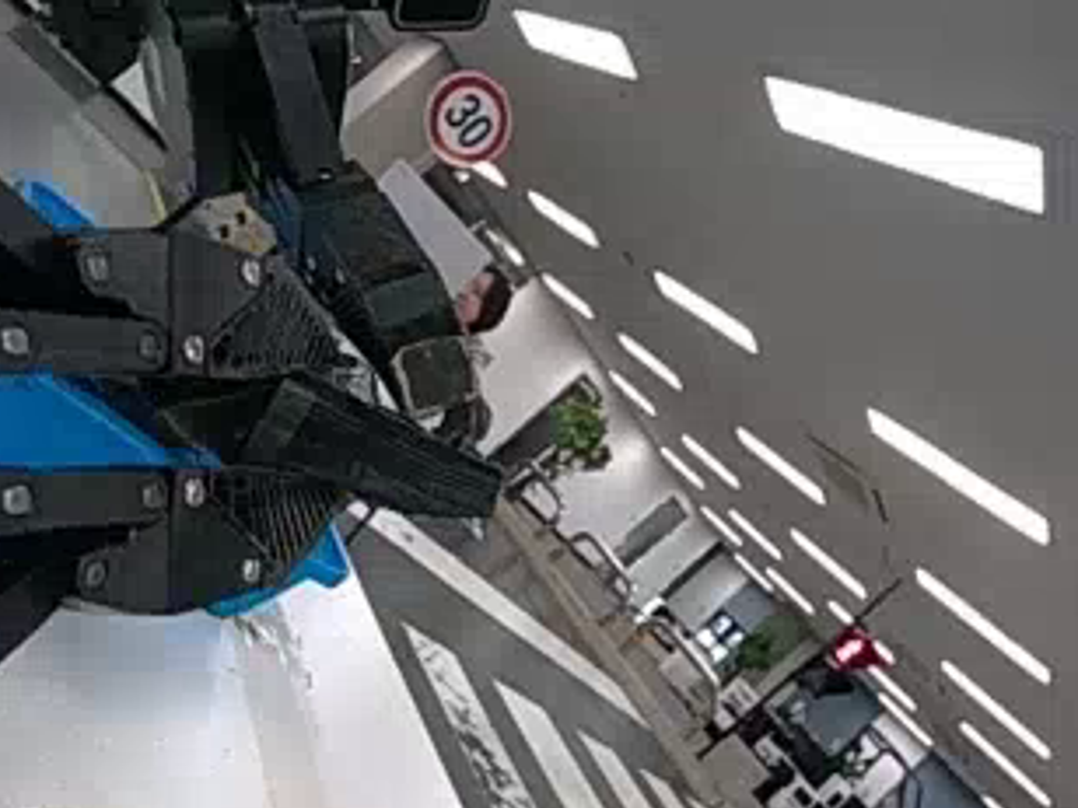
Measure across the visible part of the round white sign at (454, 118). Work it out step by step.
Actual size ≈ 41.6 cm
Edge pixels: (425, 118), (509, 118)
Apparent size = 509 - 425 = 84 px
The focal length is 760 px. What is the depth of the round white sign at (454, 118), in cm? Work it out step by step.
Depth = focal length * actual size / apparent size = 760 * 41.6 / 84 = 376.4 cm
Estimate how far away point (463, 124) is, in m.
3.75
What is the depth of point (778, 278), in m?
4.47
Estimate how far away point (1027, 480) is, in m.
3.87
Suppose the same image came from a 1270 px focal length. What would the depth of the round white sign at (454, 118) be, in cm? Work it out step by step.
Depth = focal length * actual size / apparent size = 1270 * 41.6 / 84 = 629.0 cm
